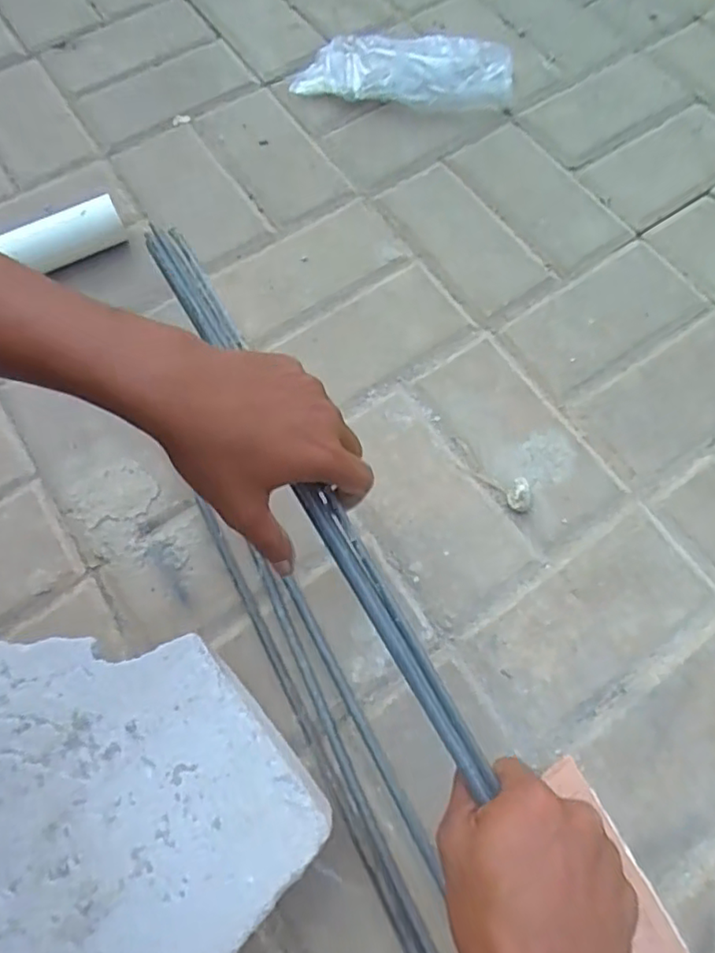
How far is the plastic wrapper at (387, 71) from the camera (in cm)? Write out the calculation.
Endpoints: (295, 75), (512, 93)
True span ≈ 26.4 cm
Span in pixels = √((512 - 295)² + (93 - 75)²) = 218 px
Focal length ≈ 620 px
Distance = focal length · true span / span in pixels = 620 · 26.4 / 218 = 75.1 cm
